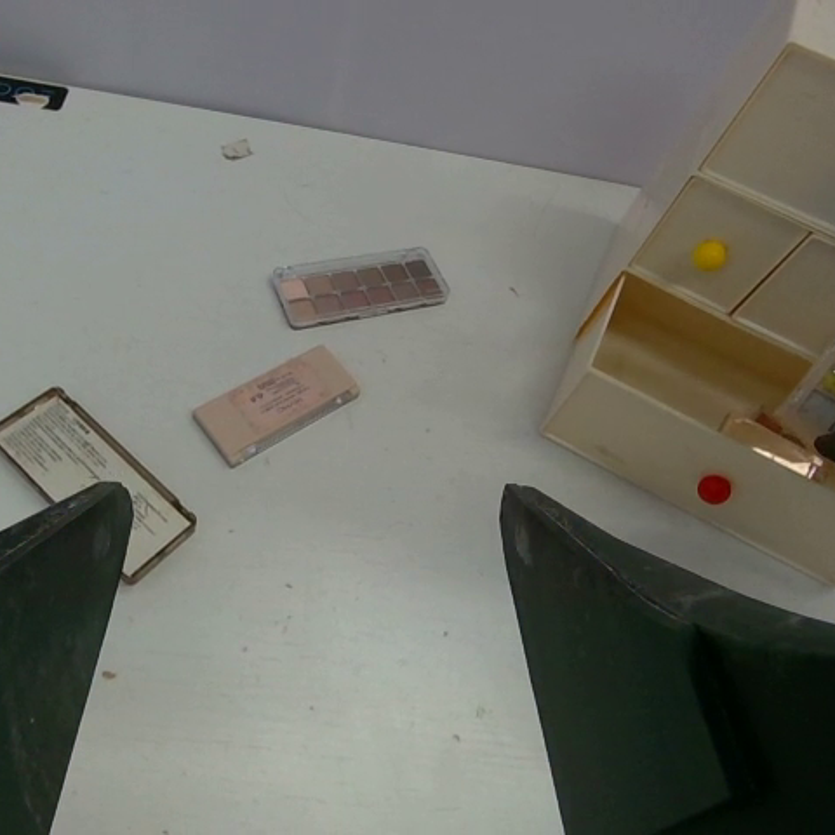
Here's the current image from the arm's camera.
Q: In the photo, is the yellow knob right or left of the long eyeshadow palette at column 359, row 287?
A: Right
Q: For the dark-rimmed compact, the stationary target, which direction must the long eyeshadow palette at column 359, row 287 be moved horizontally in the image?
A: Left
Q: With the long eyeshadow palette at column 359, row 287 as the fixed target, is the small white scrap moved down or up in the image?
A: Down
